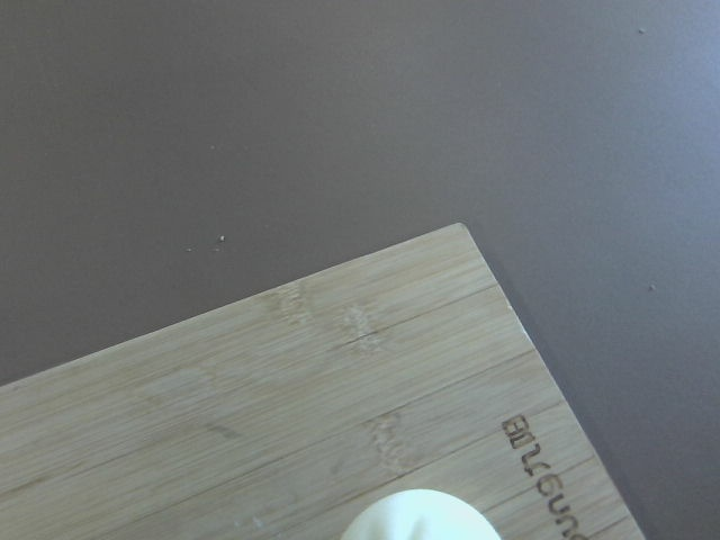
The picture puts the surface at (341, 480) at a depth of 18.8 centimeters.
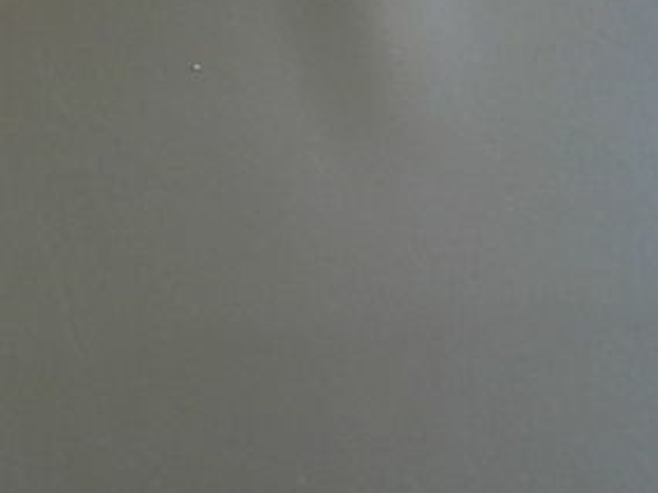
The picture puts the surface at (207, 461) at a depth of 35.5 centimeters.
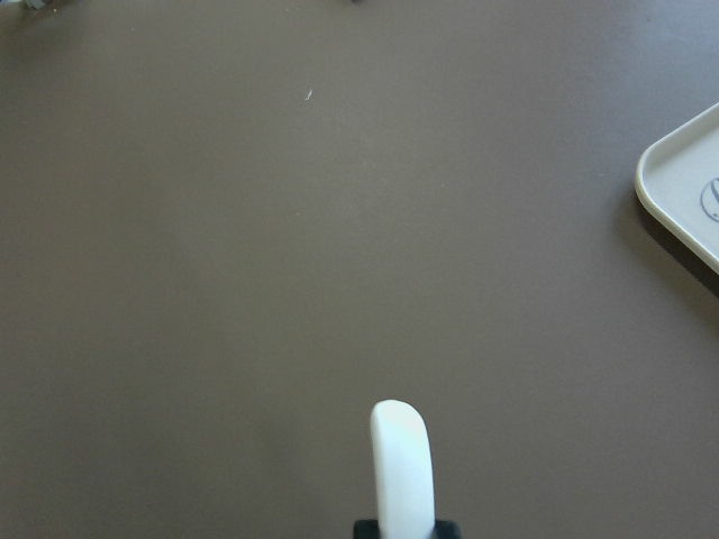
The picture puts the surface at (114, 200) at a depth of 35.7 centimeters.
